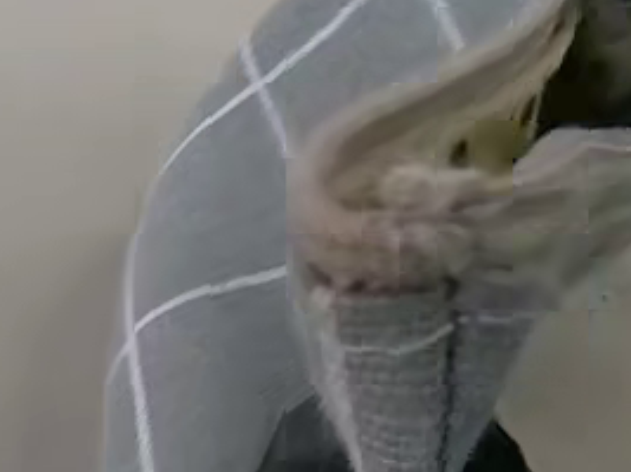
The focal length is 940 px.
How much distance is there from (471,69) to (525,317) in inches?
1.27

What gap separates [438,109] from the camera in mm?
82

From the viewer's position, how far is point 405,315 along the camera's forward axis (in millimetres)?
61

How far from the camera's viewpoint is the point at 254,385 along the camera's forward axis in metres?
0.101

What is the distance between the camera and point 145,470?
11.0 cm

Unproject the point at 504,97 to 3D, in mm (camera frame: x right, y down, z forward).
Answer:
(17, -13, 88)

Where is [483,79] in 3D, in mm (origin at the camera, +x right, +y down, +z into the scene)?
(15, -14, 88)

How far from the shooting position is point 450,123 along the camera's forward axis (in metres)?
0.082

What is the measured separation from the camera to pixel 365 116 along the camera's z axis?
75 millimetres

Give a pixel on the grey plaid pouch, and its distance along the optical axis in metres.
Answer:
[242, 421], 0.099 metres

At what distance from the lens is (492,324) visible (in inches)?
2.44

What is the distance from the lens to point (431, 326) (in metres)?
0.061
